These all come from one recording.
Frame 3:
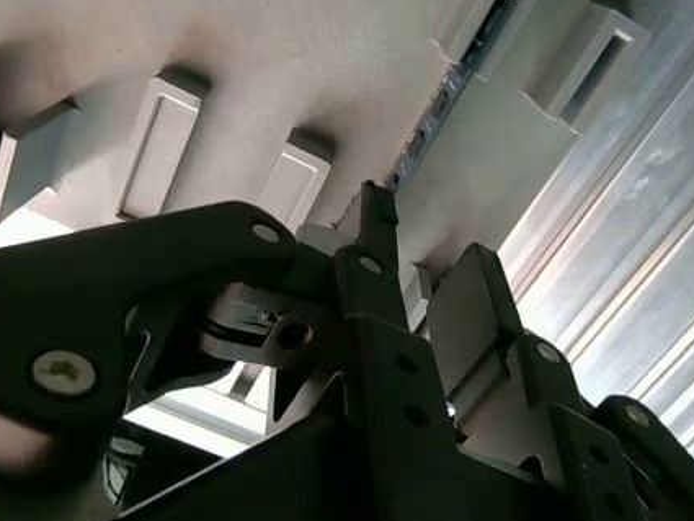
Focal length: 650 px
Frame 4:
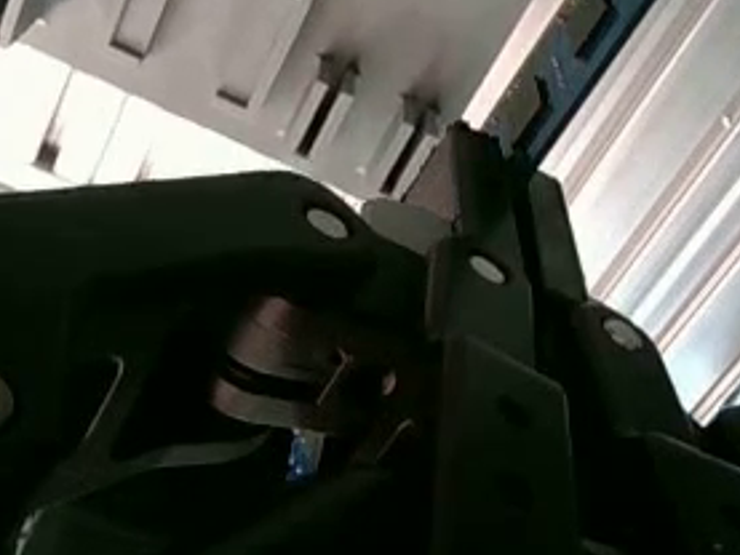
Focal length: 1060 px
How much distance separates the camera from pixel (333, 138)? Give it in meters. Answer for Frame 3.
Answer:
0.230 m, roughly.
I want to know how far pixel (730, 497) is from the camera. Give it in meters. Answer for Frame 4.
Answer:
0.098 m from the camera.
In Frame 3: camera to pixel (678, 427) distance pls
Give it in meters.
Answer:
The camera is 0.291 m from pixel (678, 427).
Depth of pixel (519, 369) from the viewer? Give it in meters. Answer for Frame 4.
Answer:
Estimated at 0.105 m.
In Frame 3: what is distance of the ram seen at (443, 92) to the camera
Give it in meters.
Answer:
Its depth is about 0.213 m.
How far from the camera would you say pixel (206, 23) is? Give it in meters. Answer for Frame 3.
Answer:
Its depth is about 0.215 m.
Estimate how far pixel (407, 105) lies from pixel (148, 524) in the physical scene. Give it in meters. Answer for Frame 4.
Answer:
Straight line: 0.329 m.
